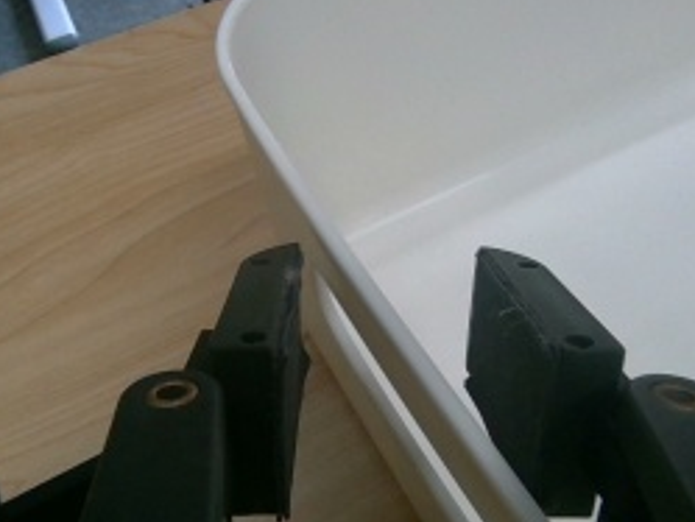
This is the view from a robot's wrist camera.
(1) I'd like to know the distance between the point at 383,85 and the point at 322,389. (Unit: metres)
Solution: About 0.092 m.
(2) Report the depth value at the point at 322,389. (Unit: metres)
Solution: The point at 322,389 sits about 0.177 m away.
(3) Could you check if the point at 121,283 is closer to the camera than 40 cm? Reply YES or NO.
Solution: YES
